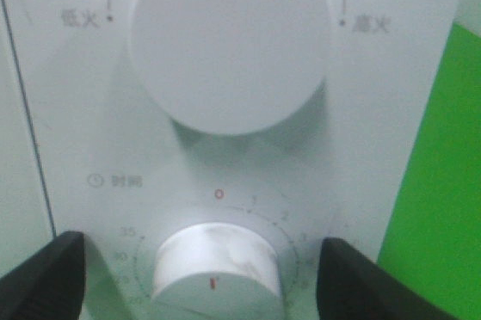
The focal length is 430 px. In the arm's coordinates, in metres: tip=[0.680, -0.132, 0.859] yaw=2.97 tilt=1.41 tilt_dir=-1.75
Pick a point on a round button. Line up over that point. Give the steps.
Round button: at (229, 38)
Going straight down, the gripper lands at: (206, 263)
Offset right in the picture ~ 0.000 m
Offset up in the picture ~ -0.014 m (measured in the arm's xy plane; from this camera angle, the point appears above the landing spot)
Picture right, in the arm's axes = (cos(yaw), sin(yaw)) = (cos(2.97), sin(2.97)) = (-0.985, 0.171)
Picture up, in the arm's axes = (-sin(yaw), cos(yaw)) = (-0.171, -0.985)
Move = offset right * picture right + offset up * picture up = 0.000 * (-0.985, 0.171) + (-0.014) * (-0.171, -0.985) = (0.002, 0.014) m
Goal = tip + move = (0.680, -0.132) + (0.002, 0.014) = (0.682, -0.118) m
Length of the move = sqrt(0.002**2 + 0.014**2) = 0.014 m
Lined up before moving (within 0.02 m)? 0.014 < 0.02, so yes
